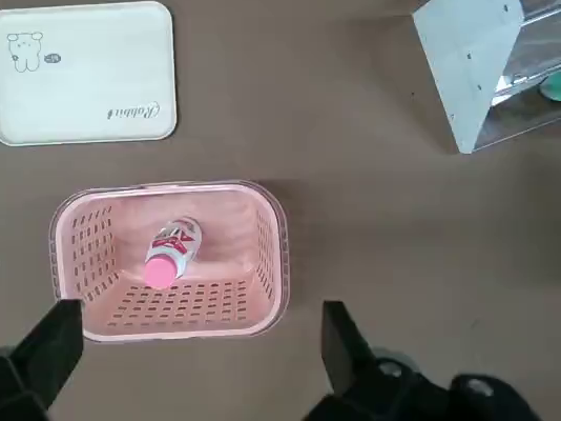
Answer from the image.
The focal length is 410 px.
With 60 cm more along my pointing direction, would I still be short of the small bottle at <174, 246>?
no
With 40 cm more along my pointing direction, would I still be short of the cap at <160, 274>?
no
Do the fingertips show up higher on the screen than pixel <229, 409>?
Yes.
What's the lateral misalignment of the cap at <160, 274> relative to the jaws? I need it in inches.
Roughly 2.9 in left for the cap at <160, 274>.
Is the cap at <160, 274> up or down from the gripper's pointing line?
For pointing at the cap at <160, 274>, the required vertical shift in the tool frame is down.
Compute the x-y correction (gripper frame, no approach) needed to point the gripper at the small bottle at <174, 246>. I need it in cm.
It's 6.3 cm left and 8.7 cm down in the gripper's frame.
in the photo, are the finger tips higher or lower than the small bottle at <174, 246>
In the photo, the finger tips appear lower than the small bottle at <174, 246>.
